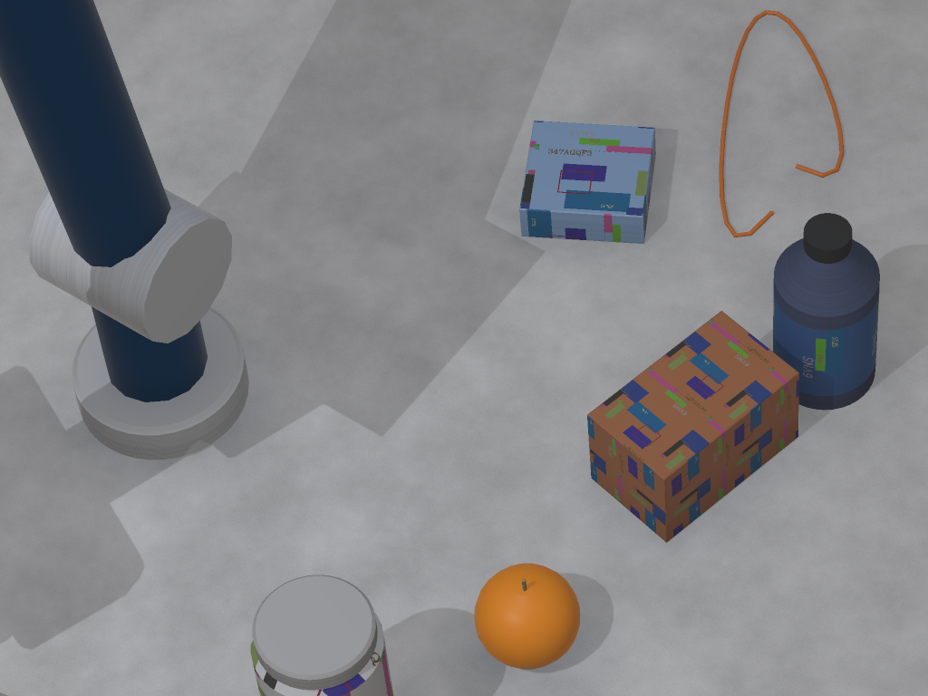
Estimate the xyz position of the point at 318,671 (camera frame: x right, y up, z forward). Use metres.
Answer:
(-0.083, -0.184, 1.925)

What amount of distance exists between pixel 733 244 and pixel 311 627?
486 millimetres

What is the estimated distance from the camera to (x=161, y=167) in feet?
7.720

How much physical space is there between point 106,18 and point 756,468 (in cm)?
61.2

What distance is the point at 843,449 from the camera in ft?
7.118

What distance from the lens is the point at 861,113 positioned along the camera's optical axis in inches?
92.10

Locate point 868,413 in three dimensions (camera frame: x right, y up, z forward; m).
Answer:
(0.261, -0.042, 2.185)

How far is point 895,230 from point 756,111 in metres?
0.142

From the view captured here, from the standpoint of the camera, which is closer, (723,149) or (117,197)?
(117,197)

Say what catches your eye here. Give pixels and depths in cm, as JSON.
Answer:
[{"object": "jar", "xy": [319, 641], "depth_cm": 193.8}]

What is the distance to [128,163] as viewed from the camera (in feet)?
6.562

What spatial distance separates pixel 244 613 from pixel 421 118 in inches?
16.49

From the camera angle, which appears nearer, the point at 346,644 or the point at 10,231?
the point at 346,644

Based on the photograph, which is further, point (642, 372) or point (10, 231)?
point (10, 231)

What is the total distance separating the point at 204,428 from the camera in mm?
2185

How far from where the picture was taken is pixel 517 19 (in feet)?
7.922

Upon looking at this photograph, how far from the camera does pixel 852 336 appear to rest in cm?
213.3

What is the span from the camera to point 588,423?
6.955ft
